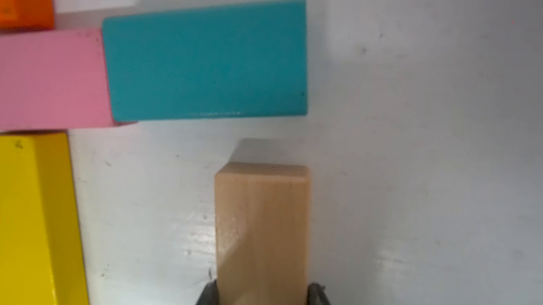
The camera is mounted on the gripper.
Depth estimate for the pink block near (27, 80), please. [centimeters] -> The camera is 9 cm from the pink block near (27, 80).
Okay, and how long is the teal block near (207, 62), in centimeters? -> close to 6 cm
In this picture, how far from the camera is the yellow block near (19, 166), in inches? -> Roughly 4 in from the viewpoint.
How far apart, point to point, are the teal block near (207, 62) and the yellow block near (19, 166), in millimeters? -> Approximately 75 mm.
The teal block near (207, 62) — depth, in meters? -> About 0.08 m.
